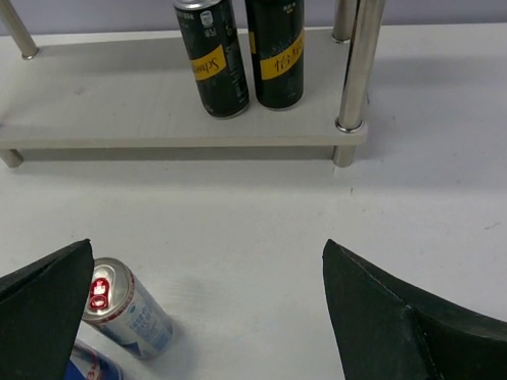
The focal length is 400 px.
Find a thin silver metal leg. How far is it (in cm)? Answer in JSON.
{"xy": [3, 10], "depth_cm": 54.9}
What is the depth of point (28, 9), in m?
0.722
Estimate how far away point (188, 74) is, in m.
0.533
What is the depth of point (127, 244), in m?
0.479
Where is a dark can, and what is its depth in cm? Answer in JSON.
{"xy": [203, 1], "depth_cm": 36.4}
